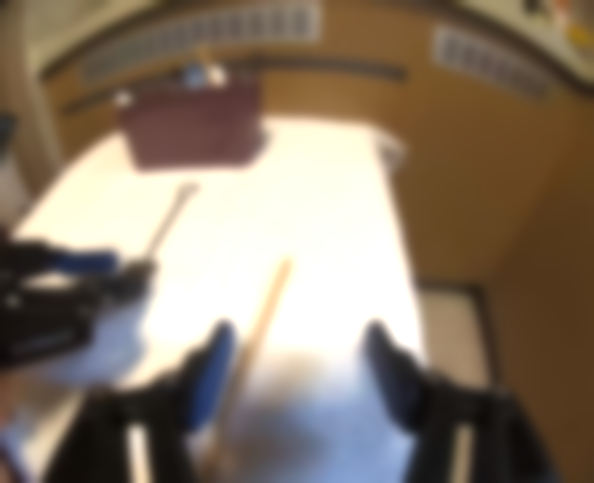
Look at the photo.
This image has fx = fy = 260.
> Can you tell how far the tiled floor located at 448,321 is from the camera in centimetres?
70.3 centimeters
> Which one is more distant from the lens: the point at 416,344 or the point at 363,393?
the point at 416,344
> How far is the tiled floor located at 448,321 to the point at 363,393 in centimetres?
75.6 centimeters
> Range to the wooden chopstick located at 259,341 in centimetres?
14.6 centimeters
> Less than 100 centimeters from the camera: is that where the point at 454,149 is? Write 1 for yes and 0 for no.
1
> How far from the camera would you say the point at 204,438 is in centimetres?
10.1 centimeters
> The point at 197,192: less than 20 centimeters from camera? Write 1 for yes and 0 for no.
0
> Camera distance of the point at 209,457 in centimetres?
9.3 centimeters
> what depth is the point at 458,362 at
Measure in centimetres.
60.1 centimeters
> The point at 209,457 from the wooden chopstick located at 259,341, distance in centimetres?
7.7 centimeters
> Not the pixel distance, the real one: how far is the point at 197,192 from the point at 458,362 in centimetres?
79.3 centimeters
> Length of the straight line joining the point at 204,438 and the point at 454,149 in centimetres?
56.7 centimeters
